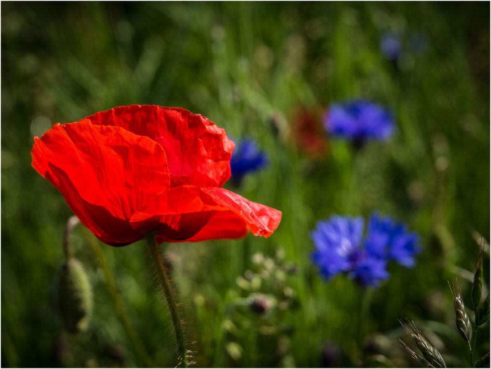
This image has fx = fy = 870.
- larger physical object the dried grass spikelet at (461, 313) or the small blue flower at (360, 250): the small blue flower
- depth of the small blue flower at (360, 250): 13.7 in
